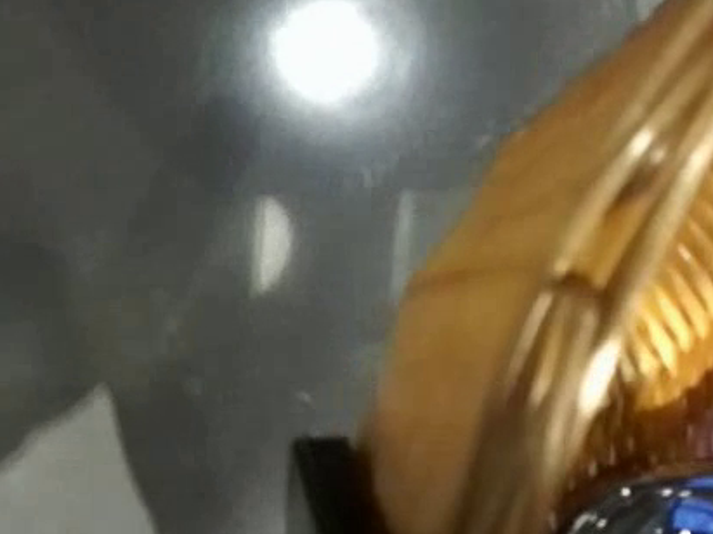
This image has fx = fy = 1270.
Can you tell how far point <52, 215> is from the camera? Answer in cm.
28.6 cm

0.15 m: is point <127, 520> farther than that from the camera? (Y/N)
Y

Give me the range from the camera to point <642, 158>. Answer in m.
0.118 m

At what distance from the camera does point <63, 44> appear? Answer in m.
0.279 m

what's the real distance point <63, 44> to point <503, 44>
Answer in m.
0.125 m

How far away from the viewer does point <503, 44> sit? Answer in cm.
35.1 cm

